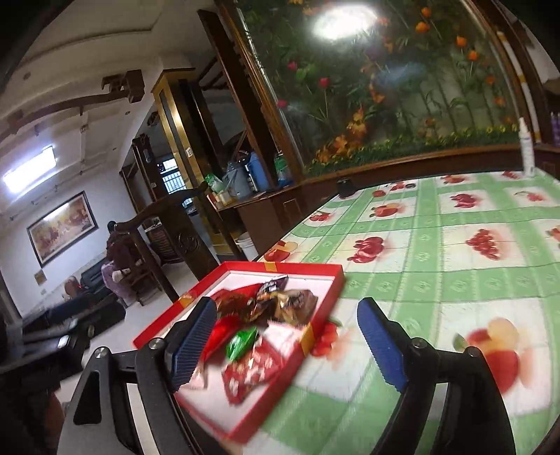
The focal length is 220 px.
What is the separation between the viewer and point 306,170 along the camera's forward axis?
1.58 metres

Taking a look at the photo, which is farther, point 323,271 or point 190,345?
point 323,271

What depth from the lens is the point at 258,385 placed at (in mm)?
181

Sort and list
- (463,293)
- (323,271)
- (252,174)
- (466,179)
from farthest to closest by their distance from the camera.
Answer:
(252,174) → (466,179) → (323,271) → (463,293)

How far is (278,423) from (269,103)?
1736 mm

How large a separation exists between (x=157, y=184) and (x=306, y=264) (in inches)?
151.85

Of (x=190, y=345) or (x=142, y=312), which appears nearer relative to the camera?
(x=190, y=345)

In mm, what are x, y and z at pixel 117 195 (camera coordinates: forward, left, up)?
(3647, 3753, 1020)

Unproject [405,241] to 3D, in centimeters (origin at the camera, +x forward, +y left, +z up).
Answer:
(33.3, -20.7, 0.0)

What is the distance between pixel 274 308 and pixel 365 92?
54.84 inches

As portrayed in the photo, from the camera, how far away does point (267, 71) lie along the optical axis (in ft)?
4.26

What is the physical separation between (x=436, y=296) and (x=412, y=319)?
4.6 cm

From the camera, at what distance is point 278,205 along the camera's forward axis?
1.64 m

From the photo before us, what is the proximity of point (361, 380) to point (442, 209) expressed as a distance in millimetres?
398

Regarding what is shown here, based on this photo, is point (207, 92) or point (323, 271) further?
point (207, 92)

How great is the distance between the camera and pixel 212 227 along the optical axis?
2.33 m

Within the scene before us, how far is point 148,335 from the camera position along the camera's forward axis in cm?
28.6

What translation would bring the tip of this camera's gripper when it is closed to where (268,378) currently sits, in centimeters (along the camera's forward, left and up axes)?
(4.5, 1.7, -9.4)

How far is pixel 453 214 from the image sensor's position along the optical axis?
0.34m

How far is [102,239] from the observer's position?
3.24 metres

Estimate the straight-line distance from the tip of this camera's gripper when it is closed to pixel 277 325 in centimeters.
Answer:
12.8

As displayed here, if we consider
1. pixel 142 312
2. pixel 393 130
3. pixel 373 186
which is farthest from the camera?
pixel 142 312

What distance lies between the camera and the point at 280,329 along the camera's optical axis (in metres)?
0.23

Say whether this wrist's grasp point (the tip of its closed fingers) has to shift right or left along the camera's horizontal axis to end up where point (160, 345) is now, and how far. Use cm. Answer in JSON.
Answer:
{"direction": "left", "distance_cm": 5.2}

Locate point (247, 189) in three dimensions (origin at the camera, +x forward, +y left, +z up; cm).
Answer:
(186.3, 33.6, 45.6)

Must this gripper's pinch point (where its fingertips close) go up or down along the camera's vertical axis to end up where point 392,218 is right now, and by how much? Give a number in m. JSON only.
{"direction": "up", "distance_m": 0.087}

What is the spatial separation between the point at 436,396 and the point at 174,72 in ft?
9.70
